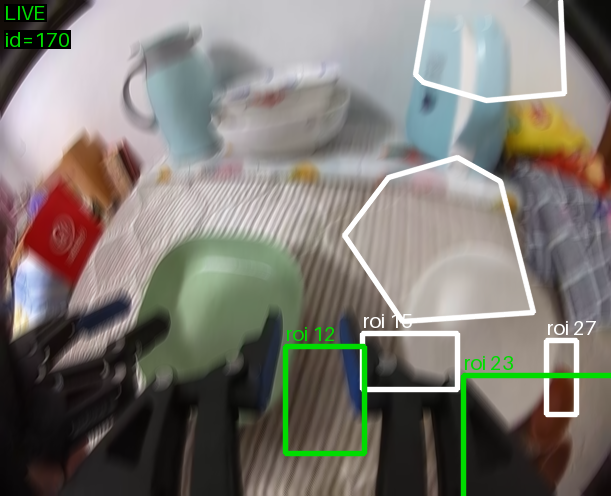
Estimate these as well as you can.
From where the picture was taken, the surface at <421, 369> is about 0.113 metres away.
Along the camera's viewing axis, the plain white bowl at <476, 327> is 0.152 metres out.
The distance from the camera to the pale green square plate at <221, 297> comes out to 0.195 metres.
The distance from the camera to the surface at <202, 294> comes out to 0.198 metres.
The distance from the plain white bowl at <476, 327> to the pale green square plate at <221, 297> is 0.221 metres.
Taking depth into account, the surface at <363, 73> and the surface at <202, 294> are 0.398 metres apart.
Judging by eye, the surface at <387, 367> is 0.076 metres from the camera.
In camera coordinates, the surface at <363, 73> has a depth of 0.292 metres.
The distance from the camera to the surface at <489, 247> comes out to 0.195 metres.
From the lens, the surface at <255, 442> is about 0.139 metres away.
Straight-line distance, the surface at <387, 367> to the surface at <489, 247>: 0.207 metres.
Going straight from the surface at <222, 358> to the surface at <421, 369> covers 0.148 metres.
